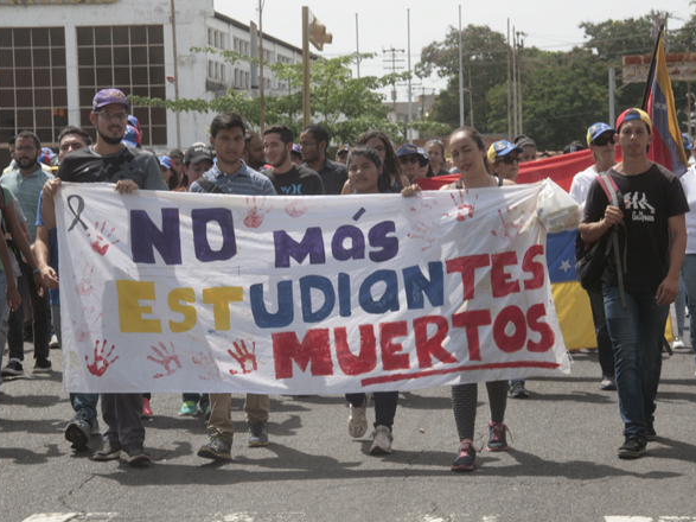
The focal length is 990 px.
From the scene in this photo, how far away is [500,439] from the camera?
598 centimetres

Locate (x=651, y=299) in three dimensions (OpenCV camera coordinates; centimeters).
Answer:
(179, 23, 588)

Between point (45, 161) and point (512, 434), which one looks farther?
point (45, 161)

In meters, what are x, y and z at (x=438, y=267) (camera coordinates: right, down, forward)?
(0.54, 0.04, 5.96)

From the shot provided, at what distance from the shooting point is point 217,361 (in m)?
5.88

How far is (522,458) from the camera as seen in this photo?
5787 mm

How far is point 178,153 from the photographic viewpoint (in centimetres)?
1242

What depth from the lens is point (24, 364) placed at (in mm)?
10135

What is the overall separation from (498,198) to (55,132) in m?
51.0

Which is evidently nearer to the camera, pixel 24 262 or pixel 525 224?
pixel 525 224

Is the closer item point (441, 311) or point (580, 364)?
point (441, 311)

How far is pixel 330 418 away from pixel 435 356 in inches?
65.8

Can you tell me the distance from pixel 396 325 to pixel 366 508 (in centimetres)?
138

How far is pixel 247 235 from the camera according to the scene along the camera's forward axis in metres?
6.02

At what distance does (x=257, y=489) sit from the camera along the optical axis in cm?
523

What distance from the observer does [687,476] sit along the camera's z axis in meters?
5.28

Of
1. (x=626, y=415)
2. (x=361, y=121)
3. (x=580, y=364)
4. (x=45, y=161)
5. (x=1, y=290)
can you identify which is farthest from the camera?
(x=361, y=121)

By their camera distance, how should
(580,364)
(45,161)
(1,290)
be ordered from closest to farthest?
(1,290)
(580,364)
(45,161)

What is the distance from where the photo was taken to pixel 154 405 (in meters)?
7.96

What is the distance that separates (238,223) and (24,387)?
3867 mm

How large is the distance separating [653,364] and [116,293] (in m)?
3.27

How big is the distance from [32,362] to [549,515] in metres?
7.05

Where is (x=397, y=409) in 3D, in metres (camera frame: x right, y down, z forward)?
(0.38, 1.13, 7.55)
